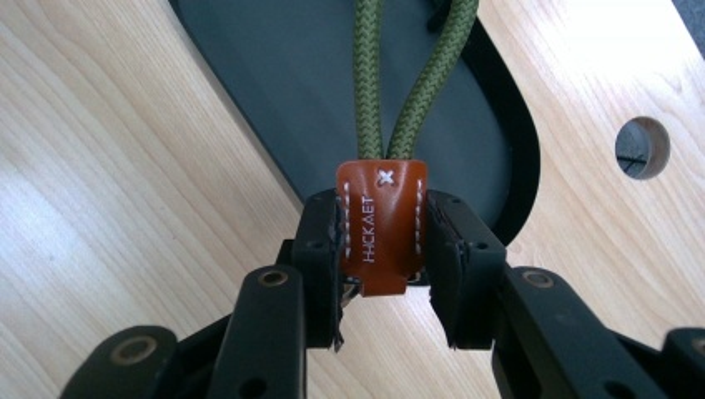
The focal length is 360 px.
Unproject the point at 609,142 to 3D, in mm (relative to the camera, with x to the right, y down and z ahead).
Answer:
(195, -43, 272)

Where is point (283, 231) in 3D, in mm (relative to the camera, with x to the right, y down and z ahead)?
(-45, 22, 240)

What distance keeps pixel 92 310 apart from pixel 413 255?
0.745 feet

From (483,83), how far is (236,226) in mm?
194

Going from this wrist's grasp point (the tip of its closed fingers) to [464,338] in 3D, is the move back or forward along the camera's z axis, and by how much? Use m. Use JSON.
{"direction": "back", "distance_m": 0.033}

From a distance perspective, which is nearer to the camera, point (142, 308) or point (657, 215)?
point (142, 308)

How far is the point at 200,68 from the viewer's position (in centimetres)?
22.9

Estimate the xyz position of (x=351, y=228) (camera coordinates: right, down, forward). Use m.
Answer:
(0.000, 0.008, 0.097)

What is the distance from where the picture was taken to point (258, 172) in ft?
0.776

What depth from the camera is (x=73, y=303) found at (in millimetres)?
224

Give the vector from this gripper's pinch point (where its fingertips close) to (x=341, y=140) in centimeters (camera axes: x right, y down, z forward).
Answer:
(-1.6, -4.6, 13.1)

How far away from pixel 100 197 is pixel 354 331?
7.32 inches

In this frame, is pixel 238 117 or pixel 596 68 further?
pixel 596 68

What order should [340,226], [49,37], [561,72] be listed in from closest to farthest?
[340,226], [49,37], [561,72]

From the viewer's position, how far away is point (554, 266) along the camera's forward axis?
269 mm

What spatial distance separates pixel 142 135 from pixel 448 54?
20.3cm

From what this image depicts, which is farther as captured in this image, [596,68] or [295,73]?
[596,68]

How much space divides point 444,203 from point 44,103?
251 mm

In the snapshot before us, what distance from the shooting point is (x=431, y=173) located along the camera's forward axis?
0.825ft

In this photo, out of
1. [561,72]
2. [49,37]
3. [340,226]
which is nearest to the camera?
[340,226]

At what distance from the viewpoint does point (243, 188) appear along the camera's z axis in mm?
235

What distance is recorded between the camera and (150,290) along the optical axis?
0.754 feet

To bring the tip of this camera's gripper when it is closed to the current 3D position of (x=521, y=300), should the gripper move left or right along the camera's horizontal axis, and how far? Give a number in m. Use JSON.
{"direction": "right", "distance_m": 0.021}

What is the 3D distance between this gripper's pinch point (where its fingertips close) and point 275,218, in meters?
0.140

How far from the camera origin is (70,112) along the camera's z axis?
0.719ft

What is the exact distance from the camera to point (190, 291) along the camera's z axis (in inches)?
9.19
